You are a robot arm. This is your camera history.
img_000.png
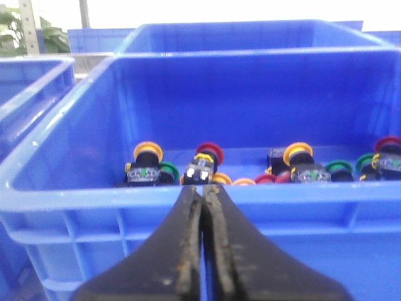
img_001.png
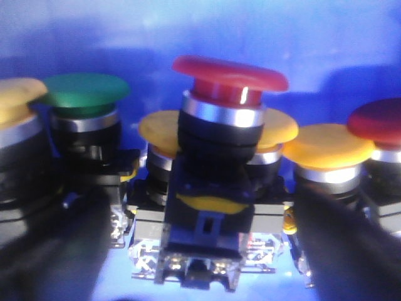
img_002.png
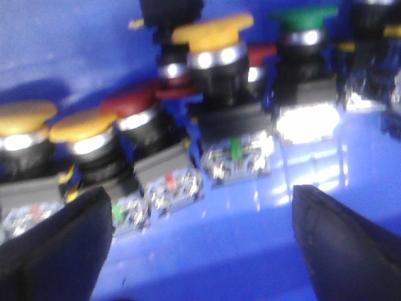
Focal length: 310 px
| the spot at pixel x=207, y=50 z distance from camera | 143 mm |
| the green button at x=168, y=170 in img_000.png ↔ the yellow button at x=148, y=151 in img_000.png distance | 37 mm |
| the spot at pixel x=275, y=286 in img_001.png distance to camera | 178 mm |
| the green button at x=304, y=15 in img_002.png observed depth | 160 mm |
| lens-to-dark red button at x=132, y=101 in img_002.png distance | 167 mm |
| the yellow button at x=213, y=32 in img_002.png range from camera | 140 mm |
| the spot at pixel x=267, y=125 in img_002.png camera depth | 157 mm |
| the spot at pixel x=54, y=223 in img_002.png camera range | 84 mm |
